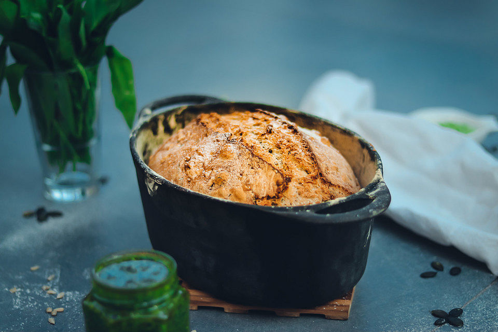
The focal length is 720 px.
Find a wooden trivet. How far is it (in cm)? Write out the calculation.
Pixel: (324, 309)
Endpoints: (191, 301), (349, 309)
Size in the image = √((349 - 191)² + (309 - 301)²) = 158 px
Real size ≈ 15.7 cm
Depth = focal length · real size / size in the image = 720 · 15.7 / 158 = 71.5 cm
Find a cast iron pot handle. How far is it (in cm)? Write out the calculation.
Pixel: (350, 207)
Endpoints: (289, 217), (389, 196)
Size in the image = √((389 - 289)² + (217 - 196)²) = 102 px
Real size ≈ 8.9 cm
Depth = focal length · real size / size in the image = 720 · 8.9 / 102 = 62.8 cm
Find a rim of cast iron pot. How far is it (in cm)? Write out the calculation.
Pixel: (295, 209)
Endpoints: (129, 147), (389, 199)
Size in the image = √((389 - 129)² + (199 - 147)²) = 265 px
Real size ≈ 22.9 cm
Depth = focal length · real size / size in the image = 720 · 22.9 / 265 = 62.2 cm
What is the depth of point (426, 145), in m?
0.949
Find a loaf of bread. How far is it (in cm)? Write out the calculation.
Pixel: (254, 161)
Endpoints: (159, 148), (354, 173)
Size in the image = √((354 - 159)² + (173 - 148)²) = 197 px
Real size ≈ 19.1 cm
Depth = focal length · real size / size in the image = 720 · 19.1 / 197 = 69.8 cm
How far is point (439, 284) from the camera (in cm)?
78.3
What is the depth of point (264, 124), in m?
0.741
